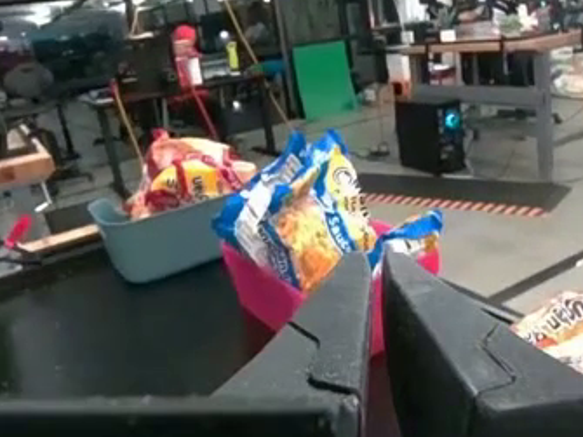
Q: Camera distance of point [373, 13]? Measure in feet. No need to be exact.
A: 18
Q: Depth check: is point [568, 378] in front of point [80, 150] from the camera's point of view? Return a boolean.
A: true
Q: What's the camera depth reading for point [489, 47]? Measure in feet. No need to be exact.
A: 11
